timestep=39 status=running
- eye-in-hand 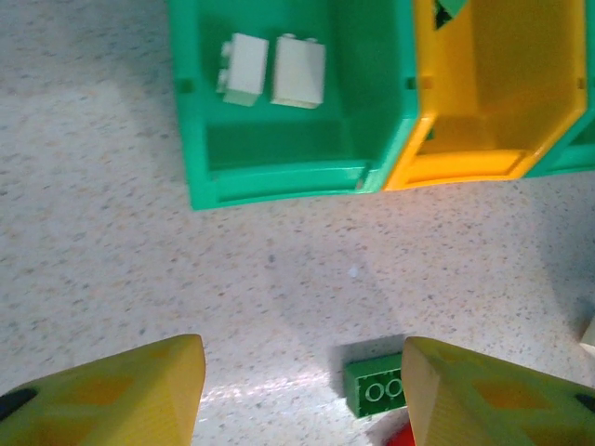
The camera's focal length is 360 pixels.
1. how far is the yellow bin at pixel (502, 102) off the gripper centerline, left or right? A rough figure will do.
Right 151 mm.
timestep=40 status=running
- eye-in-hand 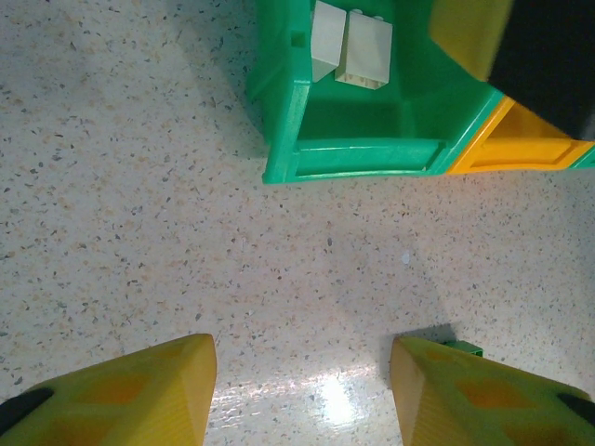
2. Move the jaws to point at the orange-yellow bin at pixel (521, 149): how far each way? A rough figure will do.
Right 147 mm; up 7 mm.
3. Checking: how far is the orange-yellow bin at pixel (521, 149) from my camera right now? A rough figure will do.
Around 243 mm.
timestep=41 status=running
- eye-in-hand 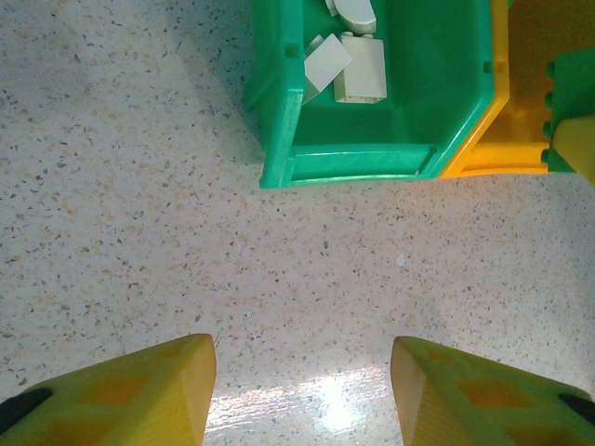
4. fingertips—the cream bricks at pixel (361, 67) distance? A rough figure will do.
Around 199 mm.
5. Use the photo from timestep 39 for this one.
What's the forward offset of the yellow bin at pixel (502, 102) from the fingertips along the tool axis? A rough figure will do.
Around 220 mm.
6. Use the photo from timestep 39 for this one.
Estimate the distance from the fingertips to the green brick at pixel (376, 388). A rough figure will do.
Around 197 mm.
